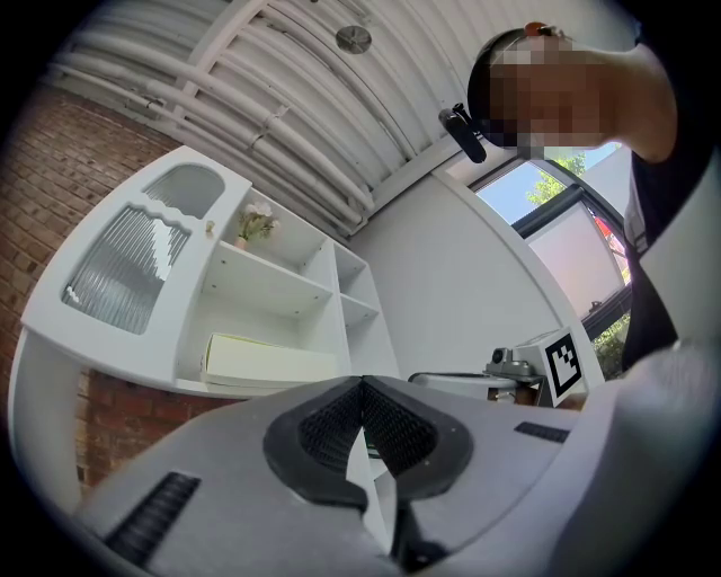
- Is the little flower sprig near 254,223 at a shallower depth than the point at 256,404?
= No
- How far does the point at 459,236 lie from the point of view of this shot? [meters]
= 1.045
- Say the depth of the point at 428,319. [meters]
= 0.997
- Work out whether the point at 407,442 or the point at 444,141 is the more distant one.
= point at 444,141
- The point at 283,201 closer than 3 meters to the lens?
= Yes
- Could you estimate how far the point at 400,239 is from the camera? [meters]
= 1.370
